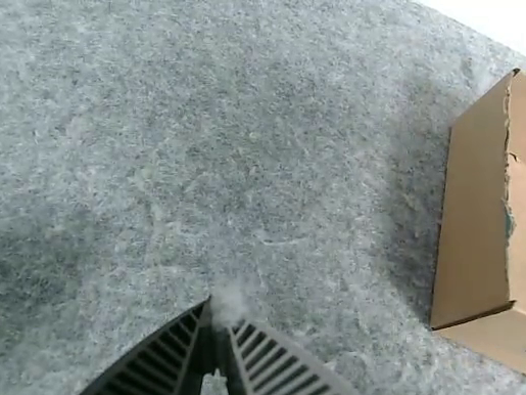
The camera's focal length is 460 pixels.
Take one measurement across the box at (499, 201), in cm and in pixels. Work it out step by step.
Physical size ≈ 15.9 cm
Edge pixels: (499, 81), (499, 361)
Size in the image = 361 - 81 = 280 px
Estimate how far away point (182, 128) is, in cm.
23.7
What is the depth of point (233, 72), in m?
0.265
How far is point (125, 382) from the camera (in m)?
0.098
